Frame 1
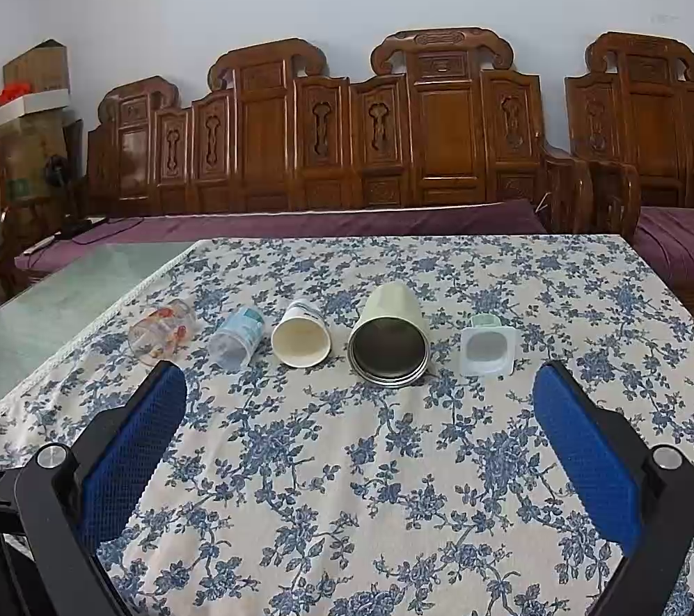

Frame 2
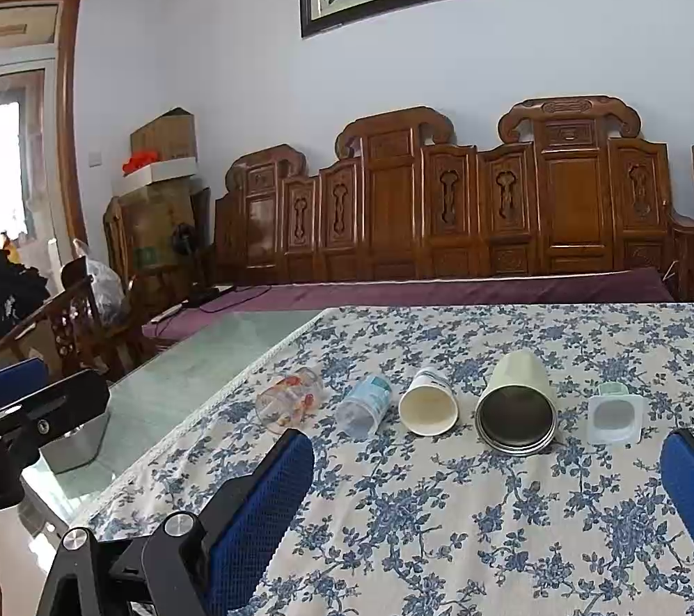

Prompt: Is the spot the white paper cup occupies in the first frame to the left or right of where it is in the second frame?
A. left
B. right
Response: A. left

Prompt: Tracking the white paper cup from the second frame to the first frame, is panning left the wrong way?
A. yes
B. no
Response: B. no

